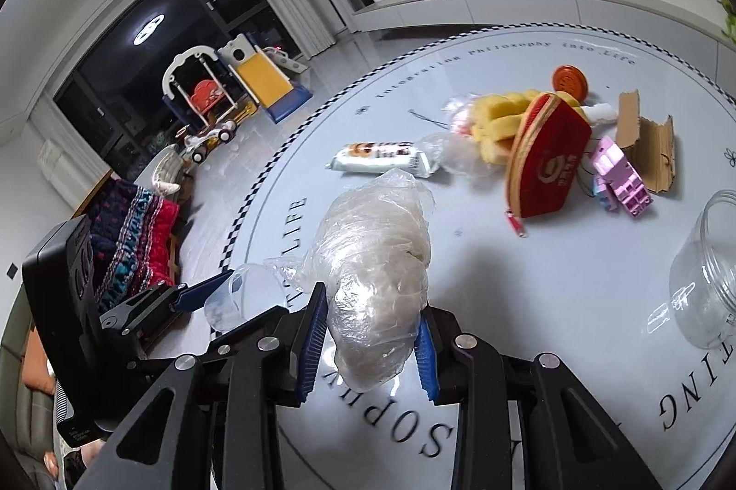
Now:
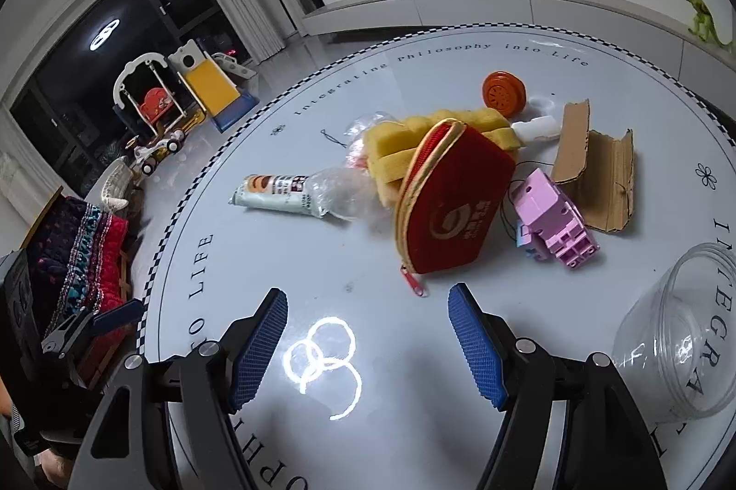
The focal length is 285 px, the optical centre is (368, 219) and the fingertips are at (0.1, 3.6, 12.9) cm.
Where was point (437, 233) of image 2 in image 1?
[542, 177]
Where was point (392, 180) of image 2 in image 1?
[502, 138]
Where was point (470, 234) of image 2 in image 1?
[562, 182]
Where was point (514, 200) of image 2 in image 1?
[591, 158]
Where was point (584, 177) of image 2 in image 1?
[637, 150]
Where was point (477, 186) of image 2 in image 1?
[568, 143]
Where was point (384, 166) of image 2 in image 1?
[495, 127]
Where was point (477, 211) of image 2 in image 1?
[568, 162]
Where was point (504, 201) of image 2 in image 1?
[581, 162]
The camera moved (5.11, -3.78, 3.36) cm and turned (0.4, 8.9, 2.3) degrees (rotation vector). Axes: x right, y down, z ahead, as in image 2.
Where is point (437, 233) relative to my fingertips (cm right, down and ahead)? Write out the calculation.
In image 1: (542, 177)
Lens distortion: too large to triangulate
Depth by eye ≈ 14.2 cm
Right of the camera ≈ 3.6 cm
Down from the camera ≈ 0.7 cm
Offset = (right, down, depth) - fingertips = (3.6, 0.7, 14.2) - (0.1, 3.6, 12.9) = (3.5, -2.9, 1.3) cm
If I closed now, would that point be between the fingertips? no
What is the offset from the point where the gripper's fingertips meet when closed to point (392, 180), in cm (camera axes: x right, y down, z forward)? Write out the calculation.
In image 1: (502, 138)
Lens distortion: too large to triangulate
Depth by eye ≈ 16.5 cm
Right of the camera = (x - centre x) · depth / focal length = (392 - 368) · 16.5 / 285 = 1.4 cm
Down from the camera = (y - centre y) · depth / focal length = (180 - 219) · 16.5 / 285 = -2.3 cm
Offset = (right, down, depth) - fingertips = (1.4, -2.3, 16.5) - (0.1, 3.6, 12.9) = (1.3, -5.9, 3.6) cm
If I closed now, would that point be between the fingertips? no
